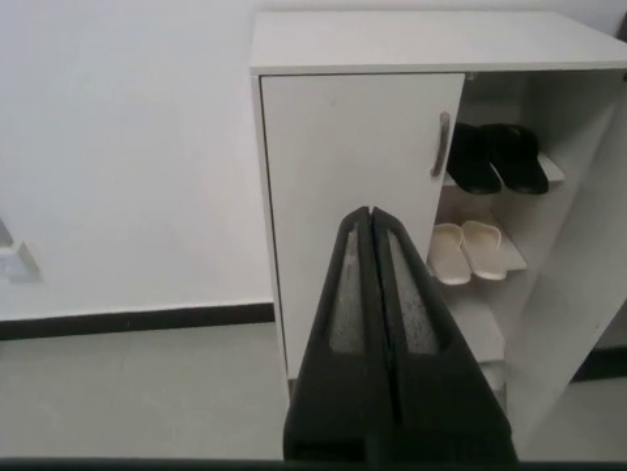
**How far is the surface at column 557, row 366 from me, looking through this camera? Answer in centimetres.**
Somewhere near 66.6 centimetres.

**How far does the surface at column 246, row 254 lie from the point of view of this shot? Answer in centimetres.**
It's about 87.5 centimetres away.

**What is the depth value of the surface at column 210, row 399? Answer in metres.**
0.871 metres from the camera.

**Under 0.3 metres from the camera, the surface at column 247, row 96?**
Nope

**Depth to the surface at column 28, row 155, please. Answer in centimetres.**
Approximately 71.2 centimetres.

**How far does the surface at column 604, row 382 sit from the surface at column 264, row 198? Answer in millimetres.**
They're about 864 millimetres apart.

